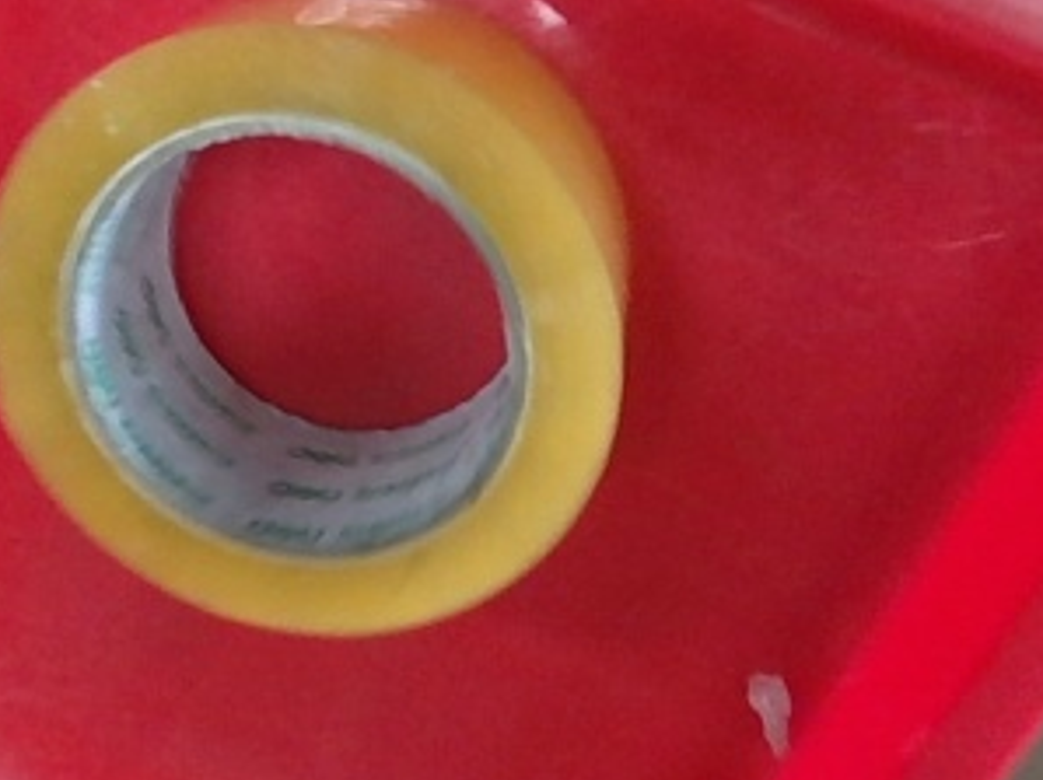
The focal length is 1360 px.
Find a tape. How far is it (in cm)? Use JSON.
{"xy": [285, 522], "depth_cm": 25.7}
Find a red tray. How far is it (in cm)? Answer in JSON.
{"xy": [999, 246], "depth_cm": 24.3}
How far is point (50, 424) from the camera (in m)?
0.250
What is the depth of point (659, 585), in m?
0.284
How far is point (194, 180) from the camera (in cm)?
27.7
